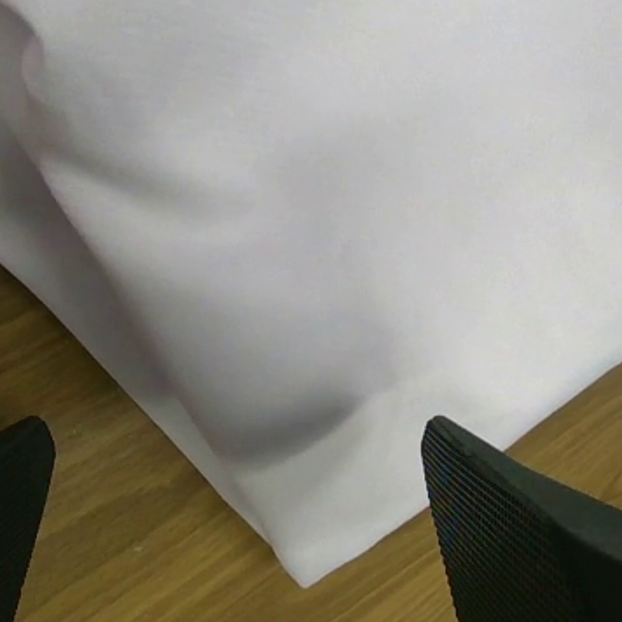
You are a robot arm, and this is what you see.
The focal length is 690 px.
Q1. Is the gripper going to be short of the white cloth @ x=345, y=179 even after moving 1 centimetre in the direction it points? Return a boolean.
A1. true

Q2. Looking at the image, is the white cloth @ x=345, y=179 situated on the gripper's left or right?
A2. From what I can see, right.

